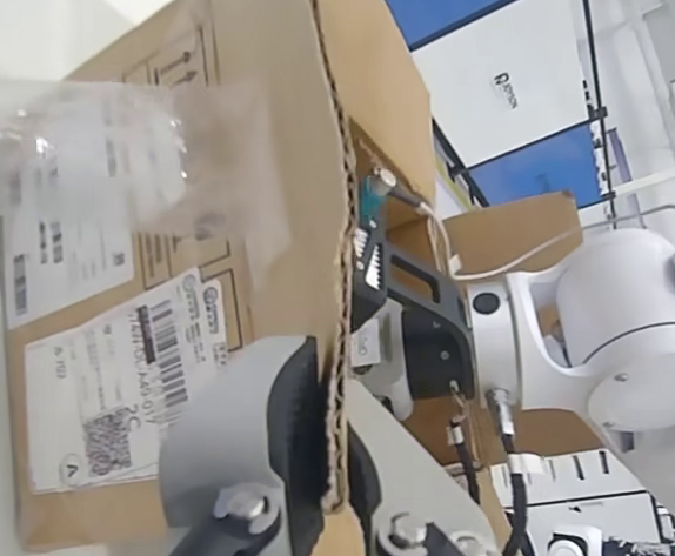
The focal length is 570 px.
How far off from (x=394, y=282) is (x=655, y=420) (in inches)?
6.39

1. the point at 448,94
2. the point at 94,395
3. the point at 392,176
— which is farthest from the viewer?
the point at 448,94

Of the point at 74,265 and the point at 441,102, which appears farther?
the point at 441,102

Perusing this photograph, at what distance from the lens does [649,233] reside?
0.326 metres

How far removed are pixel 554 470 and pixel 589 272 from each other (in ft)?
10.004

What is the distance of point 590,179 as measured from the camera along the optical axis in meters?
4.631

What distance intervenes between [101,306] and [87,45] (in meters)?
0.253

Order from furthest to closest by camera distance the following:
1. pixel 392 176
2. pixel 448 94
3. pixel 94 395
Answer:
pixel 448 94 > pixel 392 176 > pixel 94 395

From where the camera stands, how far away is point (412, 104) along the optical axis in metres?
0.486

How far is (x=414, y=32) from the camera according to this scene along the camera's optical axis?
315.9cm

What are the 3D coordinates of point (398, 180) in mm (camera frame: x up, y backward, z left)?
(73, -450, -47)

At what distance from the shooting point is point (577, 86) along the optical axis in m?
3.624

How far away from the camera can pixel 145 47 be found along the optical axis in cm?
29.2

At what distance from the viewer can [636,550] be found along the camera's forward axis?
6.447ft

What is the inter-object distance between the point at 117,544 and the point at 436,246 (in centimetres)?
32.3

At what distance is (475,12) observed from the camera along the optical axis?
10.081 ft

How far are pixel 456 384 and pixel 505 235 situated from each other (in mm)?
187

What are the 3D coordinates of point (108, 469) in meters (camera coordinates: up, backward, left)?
(-0.087, -0.246, 0.106)

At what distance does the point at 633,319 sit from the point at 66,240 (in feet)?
0.947

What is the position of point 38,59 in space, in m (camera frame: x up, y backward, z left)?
(0.141, -0.386, 0.194)

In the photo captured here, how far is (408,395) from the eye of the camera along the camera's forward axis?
32.2 cm

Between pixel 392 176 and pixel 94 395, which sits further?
pixel 392 176
